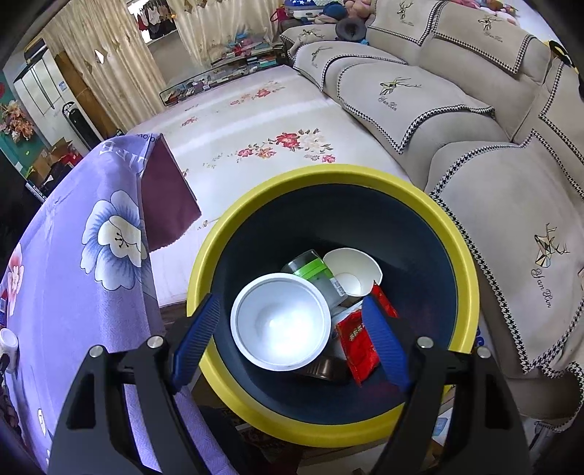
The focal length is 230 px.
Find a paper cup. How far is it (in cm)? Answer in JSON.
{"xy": [352, 272], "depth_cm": 28.6}
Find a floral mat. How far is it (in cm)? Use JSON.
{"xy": [256, 132], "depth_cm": 109.3}
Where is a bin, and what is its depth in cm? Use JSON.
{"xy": [243, 243], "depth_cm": 21.4}
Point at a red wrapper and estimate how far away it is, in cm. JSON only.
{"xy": [356, 342], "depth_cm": 21.5}
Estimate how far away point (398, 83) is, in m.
0.650
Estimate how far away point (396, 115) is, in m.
0.643
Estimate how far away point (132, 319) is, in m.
0.138
